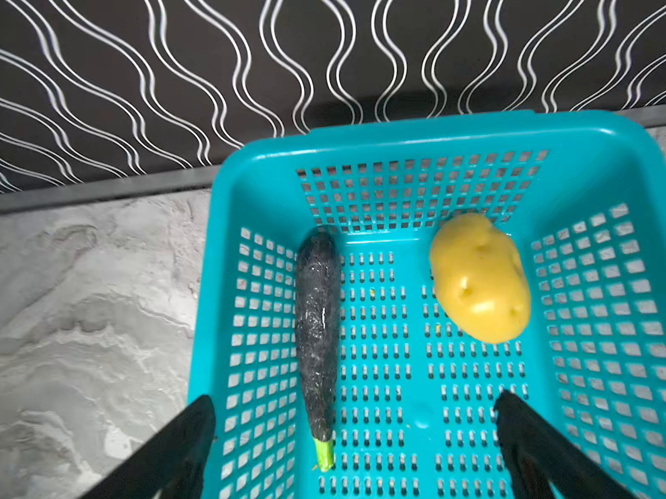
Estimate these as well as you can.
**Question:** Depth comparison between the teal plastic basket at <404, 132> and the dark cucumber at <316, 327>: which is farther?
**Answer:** the dark cucumber

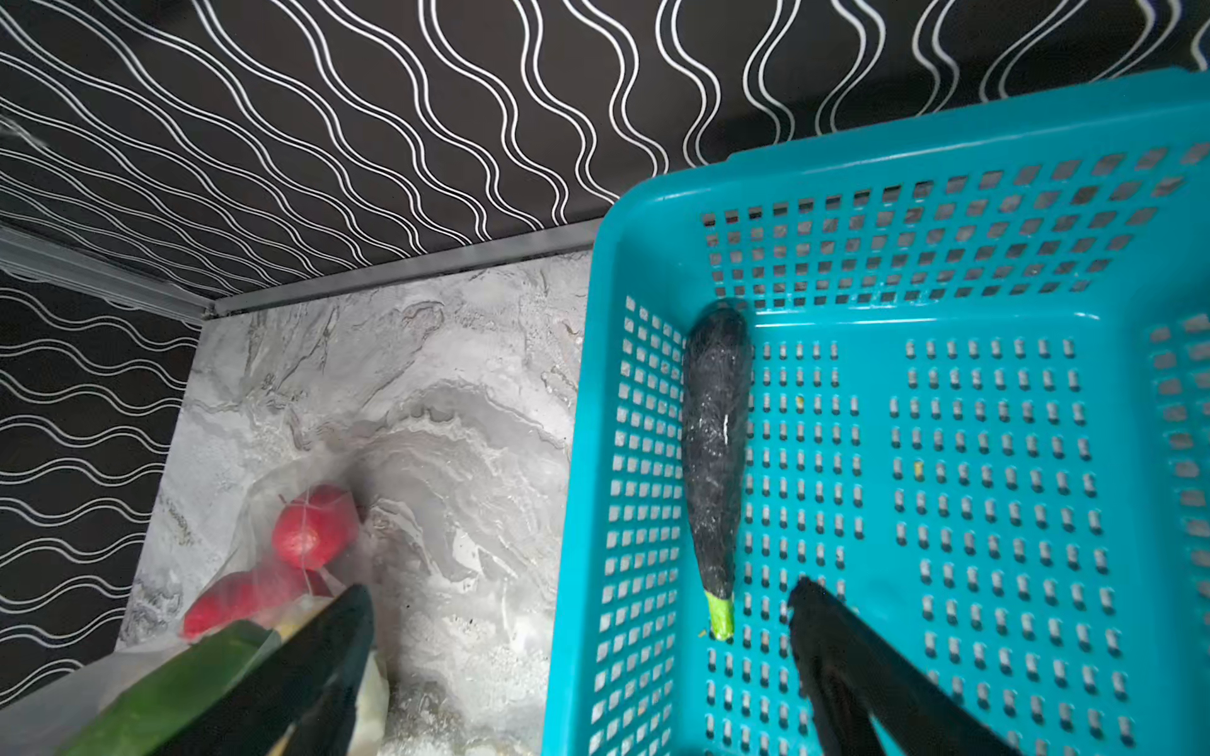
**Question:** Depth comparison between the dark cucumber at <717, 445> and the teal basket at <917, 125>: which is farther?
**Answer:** the dark cucumber

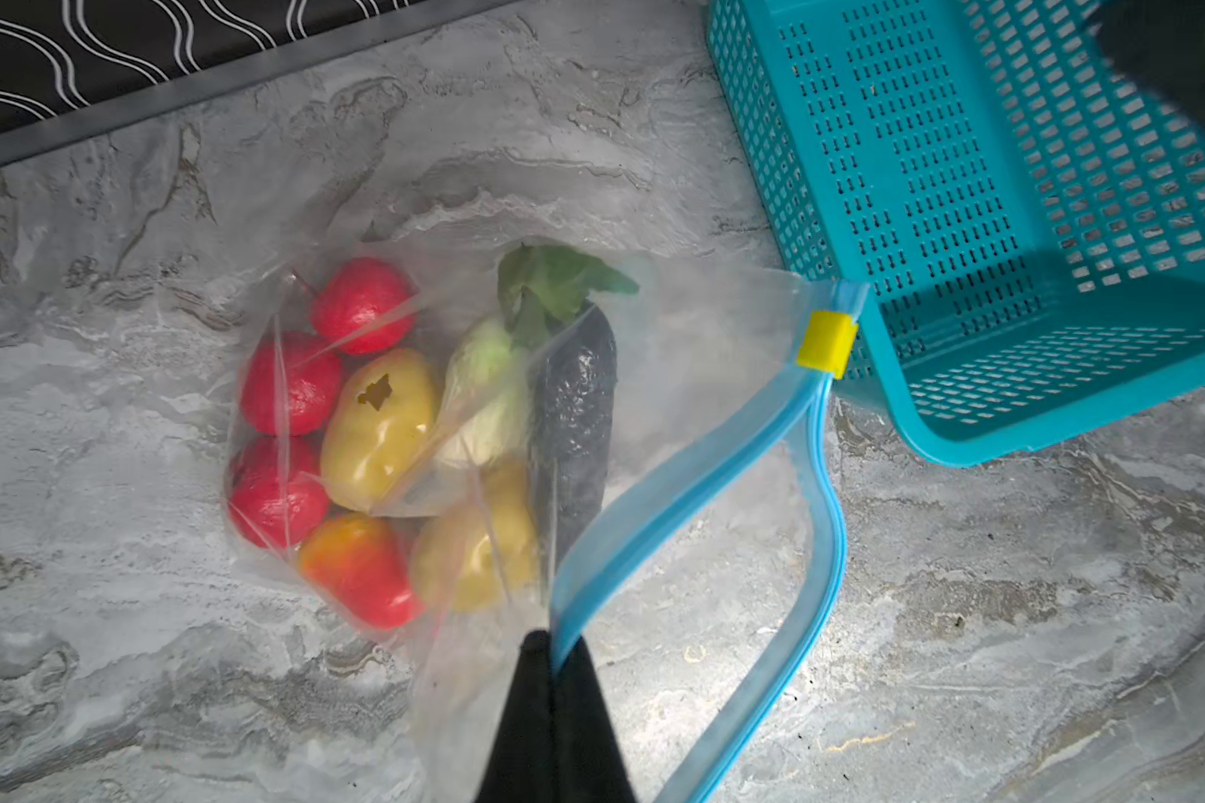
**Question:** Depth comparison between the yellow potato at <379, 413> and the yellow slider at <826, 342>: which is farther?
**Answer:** the yellow potato

